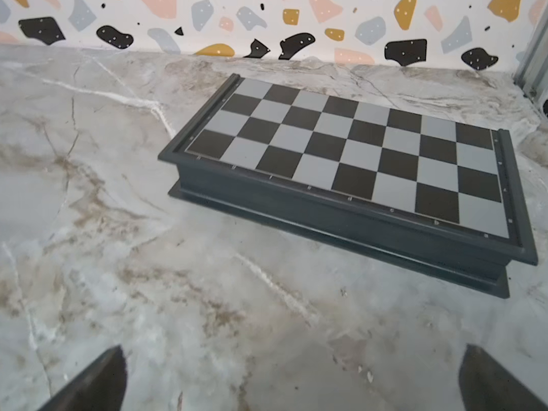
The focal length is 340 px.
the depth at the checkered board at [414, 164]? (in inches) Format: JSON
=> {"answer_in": 9.7}
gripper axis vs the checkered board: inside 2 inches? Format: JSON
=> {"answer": false}
